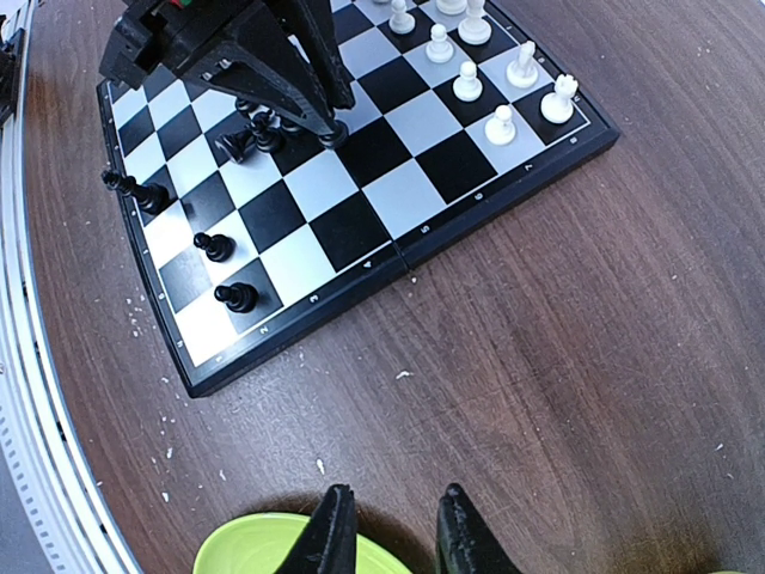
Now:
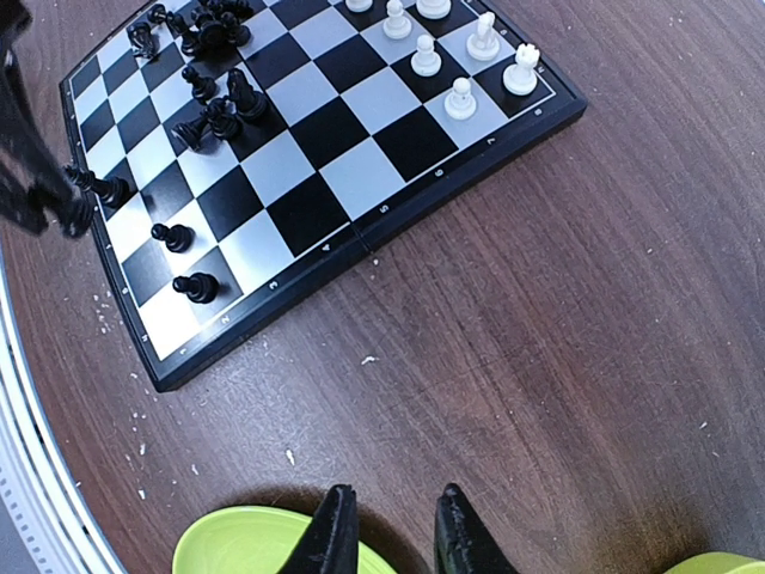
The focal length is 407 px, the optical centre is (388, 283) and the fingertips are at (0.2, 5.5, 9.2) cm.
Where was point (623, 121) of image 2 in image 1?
[652, 150]
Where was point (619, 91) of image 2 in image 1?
[649, 121]
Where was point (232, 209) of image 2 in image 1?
[274, 222]
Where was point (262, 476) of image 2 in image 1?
[291, 484]
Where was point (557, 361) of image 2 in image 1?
[584, 381]
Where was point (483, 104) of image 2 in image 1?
[522, 131]
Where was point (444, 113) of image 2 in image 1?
[484, 138]
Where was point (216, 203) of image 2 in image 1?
[259, 216]
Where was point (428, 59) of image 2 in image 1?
[470, 84]
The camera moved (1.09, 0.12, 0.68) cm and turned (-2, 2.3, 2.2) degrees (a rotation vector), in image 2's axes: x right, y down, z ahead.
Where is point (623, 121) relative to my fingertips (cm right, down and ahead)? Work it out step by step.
Match in image 1: (652, 150)
Lens distortion: too large to triangulate
Depth by eye: about 19.8 cm
Right of the camera: about 13.8 cm
Down from the camera: about -9.5 cm
Offset = (right, down, depth) - fingertips = (13.8, -9.5, 19.8) - (0.2, 5.5, 9.2) = (13.6, -15.0, 10.6) cm
If I closed now, would that point be between the fingertips? no
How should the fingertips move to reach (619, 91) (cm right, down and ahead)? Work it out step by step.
Match in image 1: (649, 121)
Lens distortion: too large to triangulate
Depth by eye: about 20.0 cm
Right of the camera: about 14.0 cm
Down from the camera: about -11.7 cm
Offset = (right, down, depth) - fingertips = (14.0, -11.7, 20.0) - (0.2, 5.5, 9.2) = (13.8, -17.2, 10.8) cm
If I closed now, would that point be between the fingertips? no
